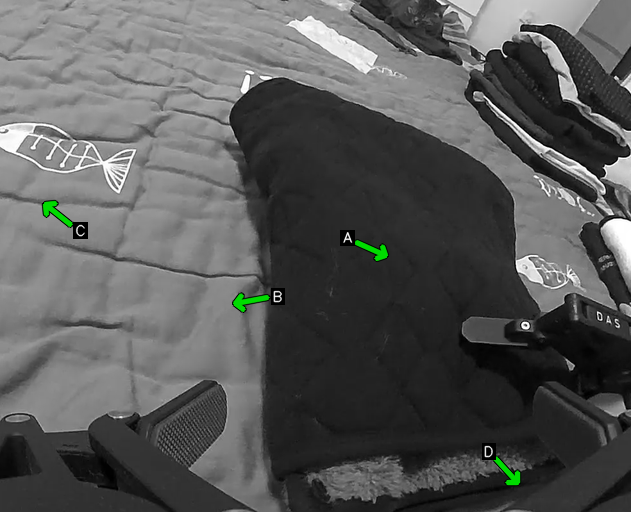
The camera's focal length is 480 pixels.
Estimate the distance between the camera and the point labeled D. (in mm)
260
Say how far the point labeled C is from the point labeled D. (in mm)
359
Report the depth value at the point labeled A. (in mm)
271
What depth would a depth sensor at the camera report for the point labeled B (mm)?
308
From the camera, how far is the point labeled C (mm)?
289
